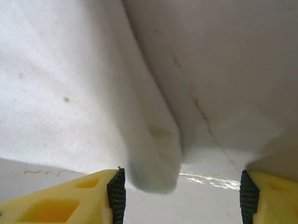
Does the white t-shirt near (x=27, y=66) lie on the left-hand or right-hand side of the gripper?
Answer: Left.
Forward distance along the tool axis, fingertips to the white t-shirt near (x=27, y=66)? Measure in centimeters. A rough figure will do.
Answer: About 4 centimeters.
